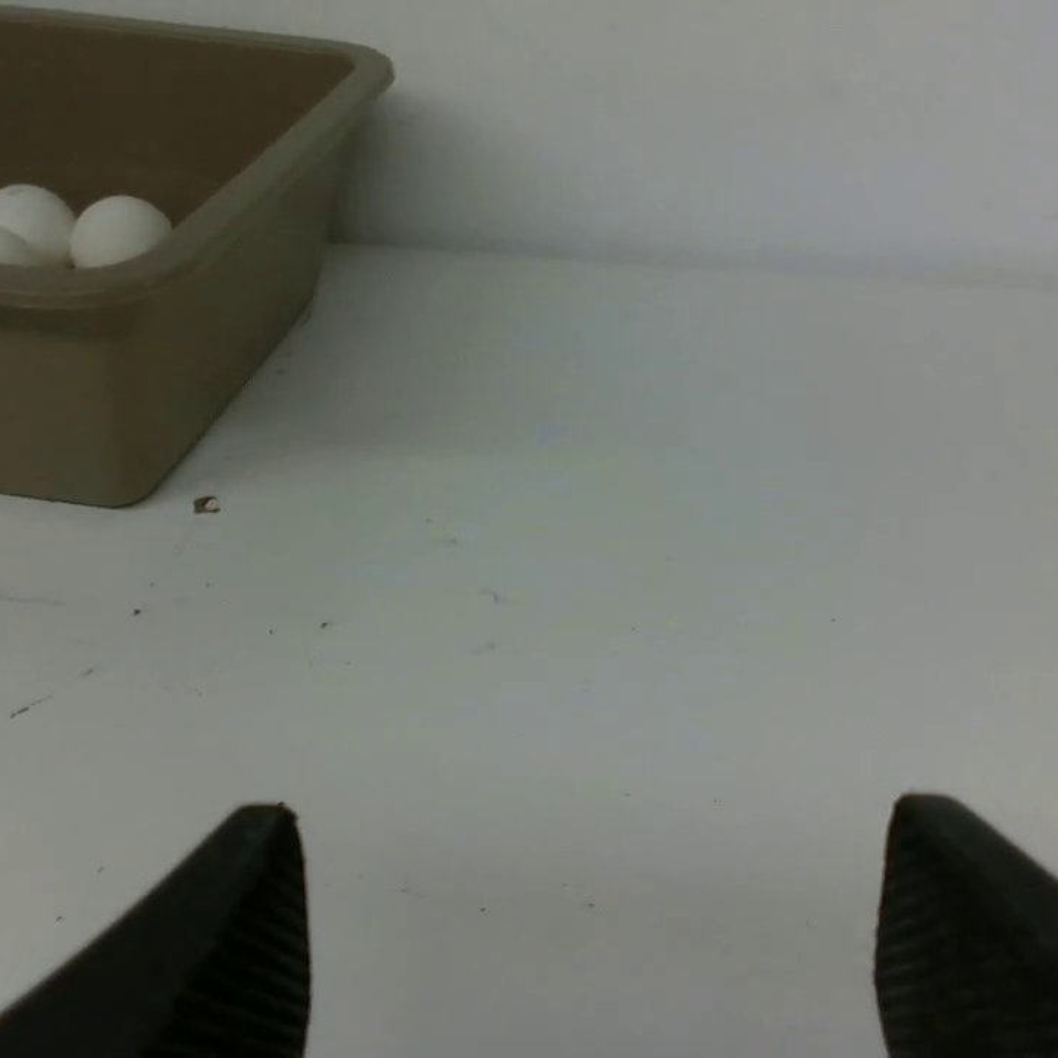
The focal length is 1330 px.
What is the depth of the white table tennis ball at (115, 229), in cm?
49.4
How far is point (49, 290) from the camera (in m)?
0.347
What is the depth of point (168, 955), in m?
0.088
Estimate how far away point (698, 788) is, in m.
0.332
